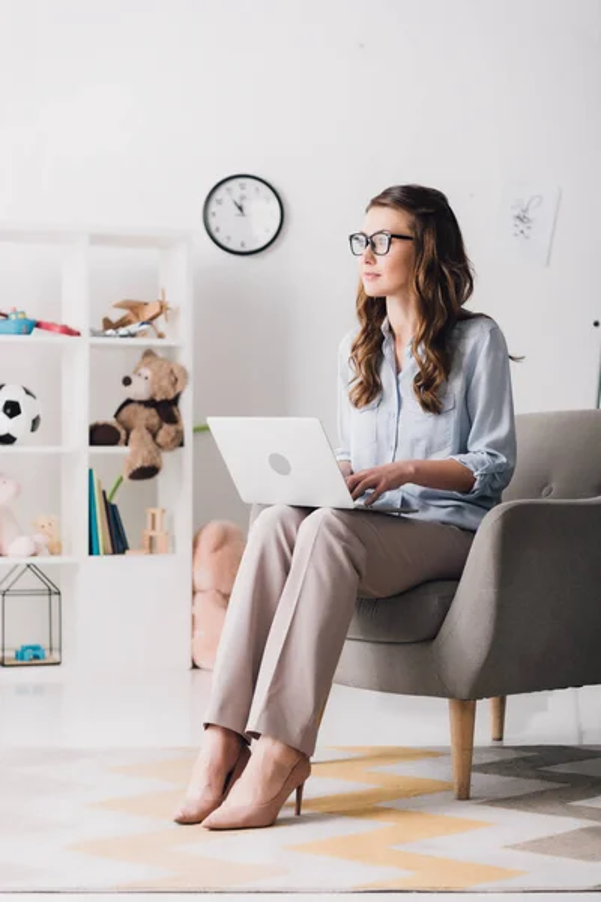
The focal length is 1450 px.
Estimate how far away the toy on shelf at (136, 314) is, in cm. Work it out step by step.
Opposite edges: (92, 332), (164, 334)
True size ~ 21.8 cm
Size in the image = sqrt((164 - 92)**2 + (334 - 332)**2) = 72 px
Depth = focal length * true size / size in the image = 1450 * 21.8 / 72 = 439.0 cm
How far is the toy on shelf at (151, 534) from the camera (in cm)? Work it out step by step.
Opposite edges: (151, 507), (151, 555)
True size ~ 14.5 cm
Size in the image = 555 - 507 = 48 px
Depth = focal length * true size / size in the image = 1450 * 14.5 / 48 = 438.0 cm
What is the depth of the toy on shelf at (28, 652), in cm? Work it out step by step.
Opposite edges: (15, 654), (45, 652)
True size ~ 9.2 cm
Size in the image = sqrt((45 - 15)**2 + (654 - 652)**2) = 30 px
Depth = focal length * true size / size in the image = 1450 * 9.2 / 30 = 444.7 cm
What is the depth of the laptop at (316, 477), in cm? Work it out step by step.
Opposite edges: (207, 419), (412, 513)
True size ~ 37.4 cm
Size in the image = sqrt((412 - 207)**2 + (513 - 419)**2) = 226 px
Depth = focal length * true size / size in the image = 1450 * 37.4 / 226 = 240.0 cm
